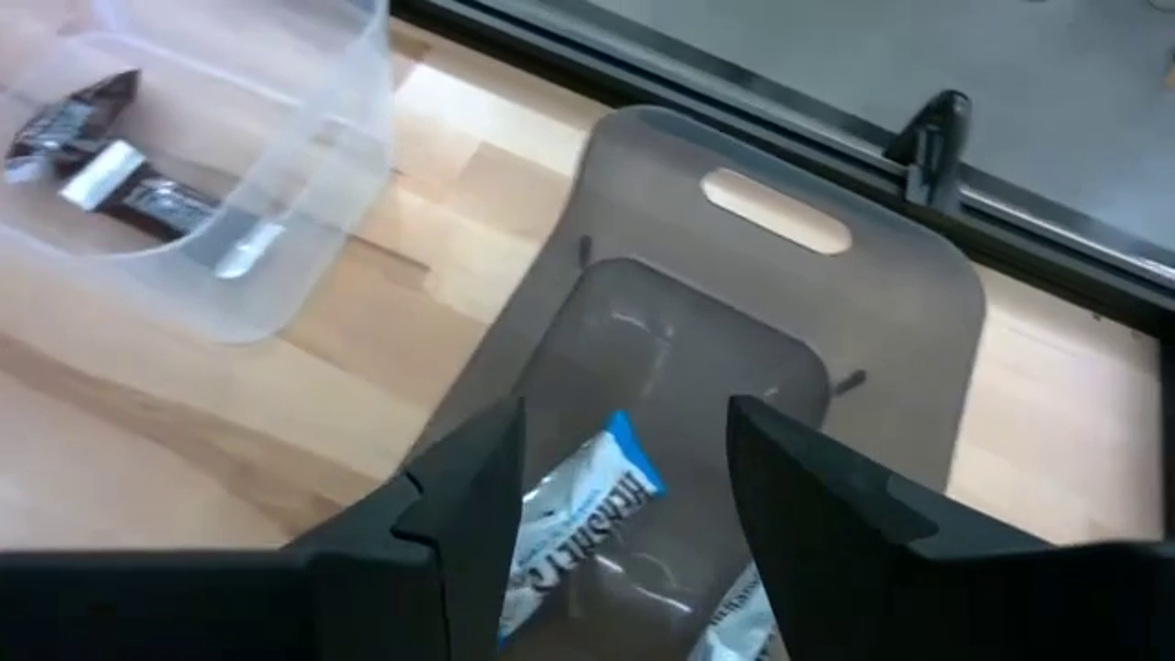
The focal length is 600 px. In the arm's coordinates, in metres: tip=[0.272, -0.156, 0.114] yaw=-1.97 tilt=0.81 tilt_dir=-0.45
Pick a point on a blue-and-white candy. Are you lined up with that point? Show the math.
Blue-and-white candy: at (579, 505)
Where the gripper would land if lowered straight down: (598, 515)
Offset right in the image ~ -0.007 m
Offset up in the image ~ 0.004 m
Image right, in the arm's axes = (cos(yaw), sin(yaw)) = (cos(-1.97), sin(-1.97)) = (-0.389, -0.921)
Image up, in the arm's axes = (-sin(yaw), cos(yaw)) = (0.921, -0.389)
Move = offset right * image right + offset up * image up = -0.007 * (-0.389, -0.921) + 0.004 * (0.921, -0.389) = (0.006, 0.005) m
Goal = tip + move = (0.272, -0.156) + (0.006, 0.005) = (0.278, -0.151) m
Distance to move = sqrt(0.006**2 + 0.005**2) = 0.008 m
Lined up (within 0.02 m)? 0.008 < 0.02, so yes
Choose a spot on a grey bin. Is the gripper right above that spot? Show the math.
Grey bin: at (781, 314)
Where the gripper would land if lowered straight down: (598, 515)
Offset right in the image ~ 0.079 m
Offset up in the image ~ 0.085 m
Image right, in the arm's axes = (cos(yaw), sin(yaw)) = (cos(-1.97), sin(-1.97)) = (-0.389, -0.921)
Image up, in the arm's axes = (-sin(yaw), cos(yaw)) = (0.921, -0.389)
Move = offset right * image right + offset up * image up = 0.079 * (-0.389, -0.921) + 0.085 * (0.921, -0.389) = (0.048, -0.106) m
Goal = tip + move = (0.272, -0.156) + (0.048, -0.106) = (0.320, -0.262) m
Distance to move = sqrt(0.048**2 + (-0.106)**2) = 0.116 m
Lined up (within 0.02 m)? 0.116 >= 0.02, so no
